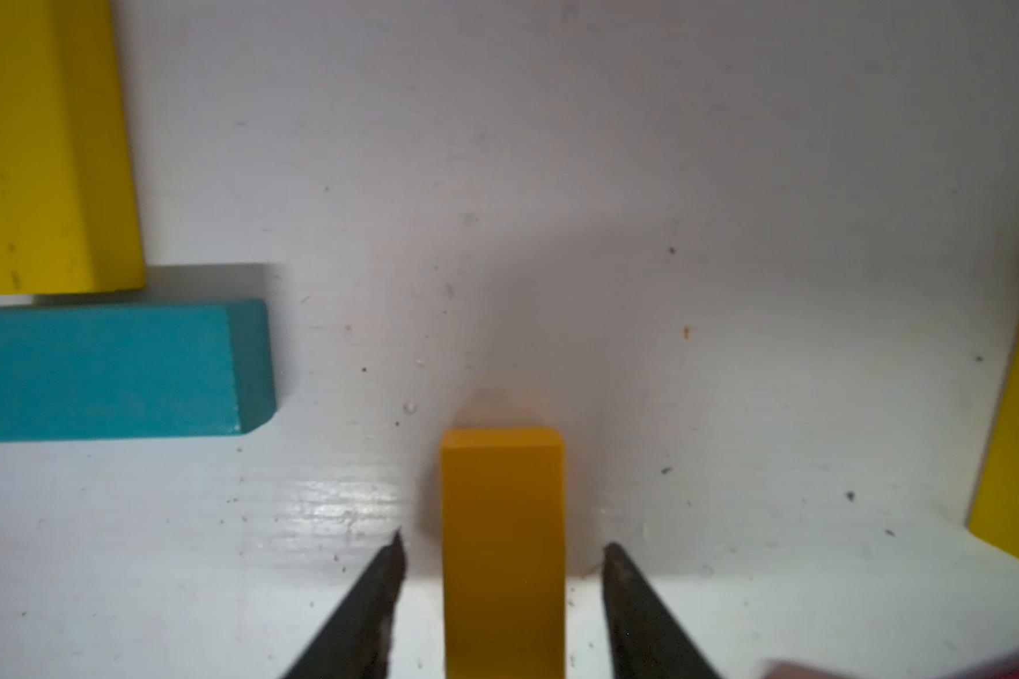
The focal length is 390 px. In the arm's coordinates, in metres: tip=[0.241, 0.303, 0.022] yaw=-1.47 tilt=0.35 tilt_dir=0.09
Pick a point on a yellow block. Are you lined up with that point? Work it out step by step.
Yellow block: pixel (507, 557)
Spot straight below the gripper: (493, 566)
Gap right in the image ≈ 0.003 m
Gap up in the image ≈ 0.009 m
Image right, in the arm's axes = (cos(yaw), sin(yaw)) = (cos(-1.47), sin(-1.47)) = (0.101, -0.995)
Image up, in the arm's axes = (-sin(yaw), cos(yaw)) = (0.995, 0.101)
Move = gap right × image right + gap up × image up = 0.003 × (0.101, -0.995) + 0.009 × (0.995, 0.101) = (0.009, -0.002) m
Target = tip + move = (0.241, 0.303) + (0.009, -0.002) = (0.250, 0.301) m
Length of the move = √(0.009² + (-0.002)²) = 0.009 m
Lined up (within 0.02 m)? 0.009 < 0.02, so yes
